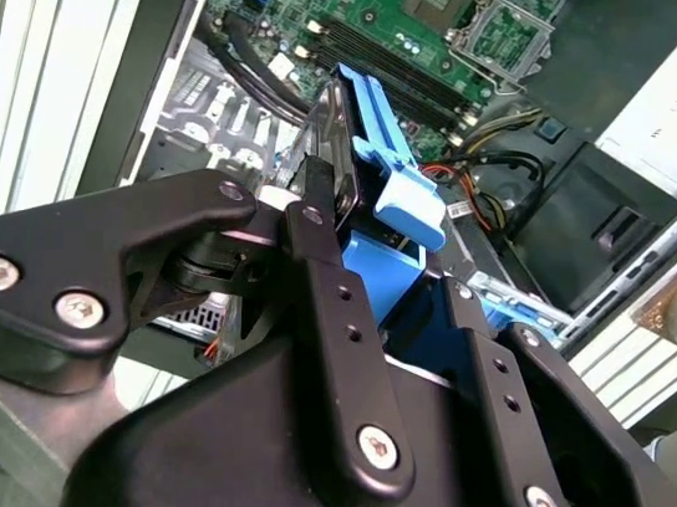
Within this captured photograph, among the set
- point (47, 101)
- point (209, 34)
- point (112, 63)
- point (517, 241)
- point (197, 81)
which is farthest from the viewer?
point (517, 241)

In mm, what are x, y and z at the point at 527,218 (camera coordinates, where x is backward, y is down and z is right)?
(-486, -35, 184)

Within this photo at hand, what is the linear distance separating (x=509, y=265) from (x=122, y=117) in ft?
1.029

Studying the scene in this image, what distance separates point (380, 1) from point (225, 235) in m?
0.338

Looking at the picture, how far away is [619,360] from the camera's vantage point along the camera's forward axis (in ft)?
2.044

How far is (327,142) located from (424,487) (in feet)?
0.452

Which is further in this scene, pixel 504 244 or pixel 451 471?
pixel 504 244

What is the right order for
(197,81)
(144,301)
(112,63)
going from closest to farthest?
(144,301)
(112,63)
(197,81)

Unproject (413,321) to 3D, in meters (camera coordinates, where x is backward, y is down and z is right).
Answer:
(-0.126, 0.017, 0.019)

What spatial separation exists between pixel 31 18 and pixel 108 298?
42.5cm

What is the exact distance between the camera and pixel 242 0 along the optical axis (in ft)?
1.196

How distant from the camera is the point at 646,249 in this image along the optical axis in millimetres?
331

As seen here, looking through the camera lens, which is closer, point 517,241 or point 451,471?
point 451,471

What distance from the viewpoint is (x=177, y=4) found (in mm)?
230

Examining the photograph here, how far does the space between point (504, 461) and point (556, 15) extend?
411 mm

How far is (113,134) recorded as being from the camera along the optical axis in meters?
0.261

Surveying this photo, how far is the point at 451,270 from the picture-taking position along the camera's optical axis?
36.8 cm

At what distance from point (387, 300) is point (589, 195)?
0.354 meters

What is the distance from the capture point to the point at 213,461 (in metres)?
0.059

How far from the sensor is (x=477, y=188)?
0.450 metres

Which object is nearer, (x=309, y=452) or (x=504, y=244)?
(x=309, y=452)

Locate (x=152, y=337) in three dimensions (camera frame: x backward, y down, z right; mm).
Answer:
(-339, 59, -130)

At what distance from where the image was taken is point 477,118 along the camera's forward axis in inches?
16.44
